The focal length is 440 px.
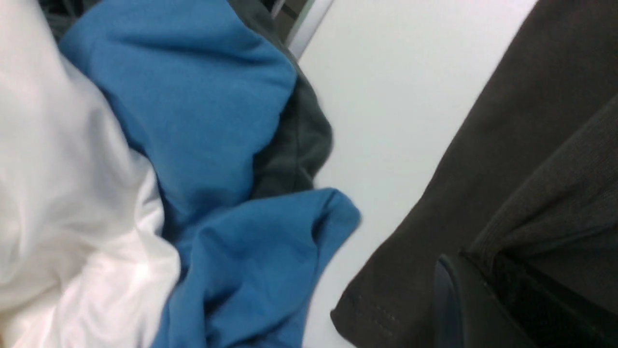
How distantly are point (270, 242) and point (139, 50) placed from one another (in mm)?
97

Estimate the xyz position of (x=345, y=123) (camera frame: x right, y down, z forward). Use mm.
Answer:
(16, -25, 197)

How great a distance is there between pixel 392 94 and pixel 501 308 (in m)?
0.114

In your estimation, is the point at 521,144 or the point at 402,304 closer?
the point at 521,144

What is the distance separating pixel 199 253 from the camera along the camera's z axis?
19.4 cm

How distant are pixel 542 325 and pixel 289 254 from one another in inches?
4.99

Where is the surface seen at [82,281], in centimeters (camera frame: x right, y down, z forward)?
(-10.9, 4.9, 20.9)

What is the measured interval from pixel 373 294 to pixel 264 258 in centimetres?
5.2

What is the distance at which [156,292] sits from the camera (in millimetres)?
200

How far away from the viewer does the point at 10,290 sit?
0.671 feet

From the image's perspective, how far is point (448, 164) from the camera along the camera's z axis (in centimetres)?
17.1

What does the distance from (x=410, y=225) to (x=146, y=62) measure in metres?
0.126

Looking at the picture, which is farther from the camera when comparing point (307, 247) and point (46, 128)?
point (307, 247)

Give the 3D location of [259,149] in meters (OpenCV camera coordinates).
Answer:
(-0.021, -0.013, 0.180)

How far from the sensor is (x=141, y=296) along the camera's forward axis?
20.2cm

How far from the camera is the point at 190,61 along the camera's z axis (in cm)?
17.5

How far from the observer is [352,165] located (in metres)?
0.197

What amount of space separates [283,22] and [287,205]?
3.40 inches

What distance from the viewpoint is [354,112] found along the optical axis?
19.5 centimetres

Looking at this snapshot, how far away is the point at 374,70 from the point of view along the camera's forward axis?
18.8 cm
